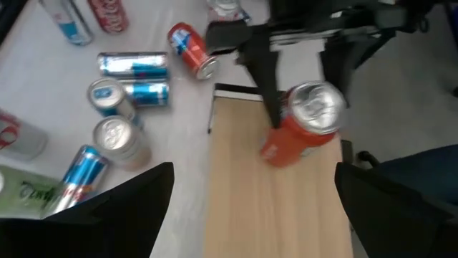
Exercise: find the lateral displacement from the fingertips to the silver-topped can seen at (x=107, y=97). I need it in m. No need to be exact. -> Left by 0.19 m.
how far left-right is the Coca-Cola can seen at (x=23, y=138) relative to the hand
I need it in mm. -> Left by 347 mm.
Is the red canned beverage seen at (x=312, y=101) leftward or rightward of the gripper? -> Right.
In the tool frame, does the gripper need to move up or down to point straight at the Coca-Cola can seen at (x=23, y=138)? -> Down.
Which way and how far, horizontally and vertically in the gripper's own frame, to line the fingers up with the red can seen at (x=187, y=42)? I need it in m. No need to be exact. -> Left by 0.10 m; up by 0.06 m.
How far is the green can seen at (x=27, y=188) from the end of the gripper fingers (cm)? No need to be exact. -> Approx. 37 cm.
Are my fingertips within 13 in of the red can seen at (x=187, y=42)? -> No.
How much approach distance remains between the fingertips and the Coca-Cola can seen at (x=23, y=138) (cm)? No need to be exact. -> Approx. 25 cm.
